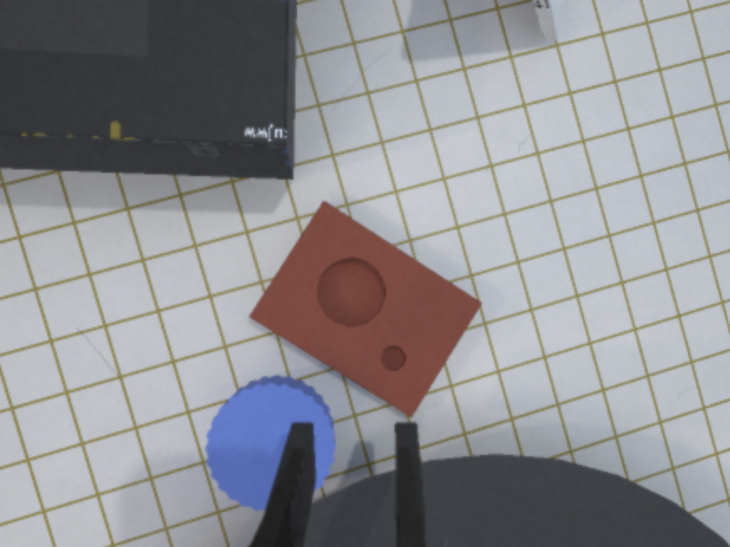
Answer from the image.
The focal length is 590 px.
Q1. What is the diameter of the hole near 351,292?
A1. around 0.025 m

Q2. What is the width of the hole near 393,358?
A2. around 0.009 m

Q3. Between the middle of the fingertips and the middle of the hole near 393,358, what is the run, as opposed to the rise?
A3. around 0.028 m

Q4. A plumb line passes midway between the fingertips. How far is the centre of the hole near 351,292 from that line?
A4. around 0.047 m

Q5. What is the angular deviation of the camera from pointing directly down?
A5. around 5 deg

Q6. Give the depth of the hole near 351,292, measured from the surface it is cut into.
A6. around 0.006 m

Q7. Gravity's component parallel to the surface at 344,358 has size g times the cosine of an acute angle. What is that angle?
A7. around 90 deg

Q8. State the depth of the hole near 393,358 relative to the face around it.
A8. around 0.004 m

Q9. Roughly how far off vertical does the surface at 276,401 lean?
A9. around 90 deg

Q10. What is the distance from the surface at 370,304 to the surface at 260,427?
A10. around 0.059 m

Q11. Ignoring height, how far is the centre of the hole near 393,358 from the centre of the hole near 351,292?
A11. around 0.028 m

